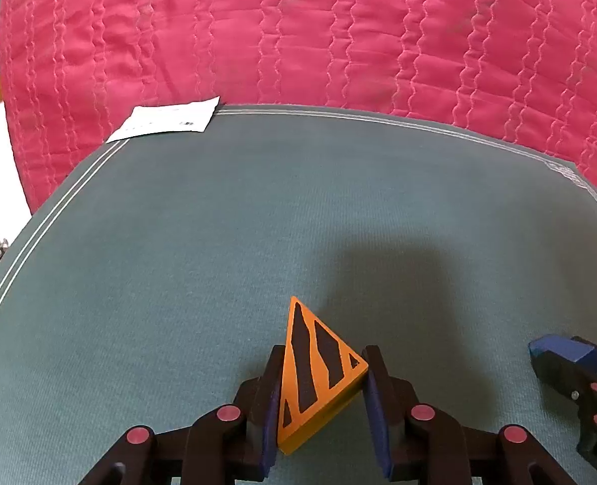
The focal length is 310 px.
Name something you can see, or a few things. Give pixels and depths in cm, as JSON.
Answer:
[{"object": "white paper", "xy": [166, 121], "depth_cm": 37.2}, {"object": "red quilt", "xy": [326, 20], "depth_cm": 35.1}, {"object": "green mat", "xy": [226, 247], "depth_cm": 20.4}]

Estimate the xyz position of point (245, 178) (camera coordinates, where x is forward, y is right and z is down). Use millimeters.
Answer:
(268, -47, -57)

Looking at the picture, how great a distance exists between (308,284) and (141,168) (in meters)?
0.226

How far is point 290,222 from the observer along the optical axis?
22.4 centimetres

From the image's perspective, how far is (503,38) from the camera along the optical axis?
314mm

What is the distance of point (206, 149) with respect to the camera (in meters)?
0.314

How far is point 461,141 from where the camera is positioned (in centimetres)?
37.6

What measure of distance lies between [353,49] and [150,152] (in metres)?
0.301

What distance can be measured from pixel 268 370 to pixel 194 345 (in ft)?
0.232

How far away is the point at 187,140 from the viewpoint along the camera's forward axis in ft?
1.094

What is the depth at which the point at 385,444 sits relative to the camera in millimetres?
64

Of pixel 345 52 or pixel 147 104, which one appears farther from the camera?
pixel 147 104

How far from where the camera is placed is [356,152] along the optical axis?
0.314 meters

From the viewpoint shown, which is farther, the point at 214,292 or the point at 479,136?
the point at 479,136

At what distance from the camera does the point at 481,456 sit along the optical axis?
0.054 metres

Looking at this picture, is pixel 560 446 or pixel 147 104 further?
pixel 147 104

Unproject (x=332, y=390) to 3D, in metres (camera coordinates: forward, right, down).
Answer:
(0.088, 0.010, 0.046)

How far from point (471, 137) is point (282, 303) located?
397mm
